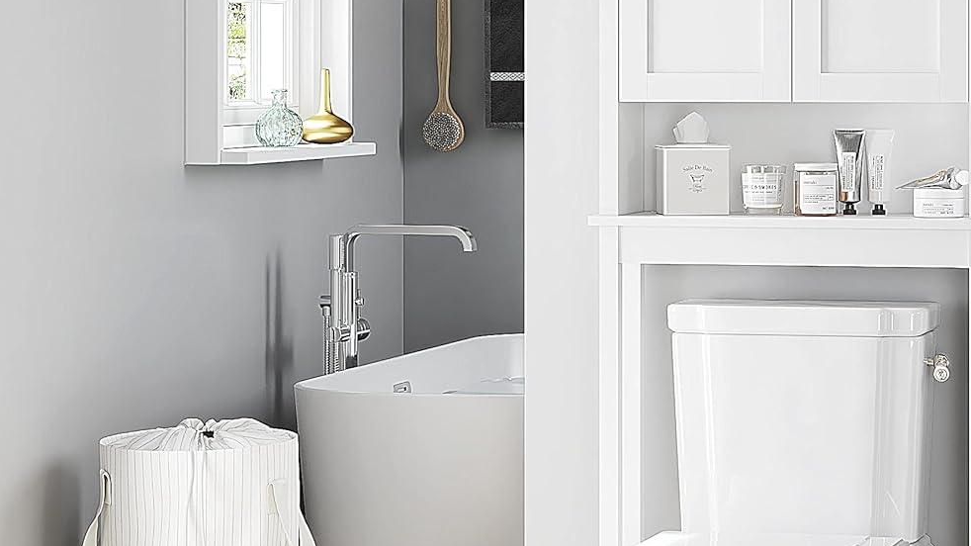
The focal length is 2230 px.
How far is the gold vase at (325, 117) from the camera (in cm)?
529.3
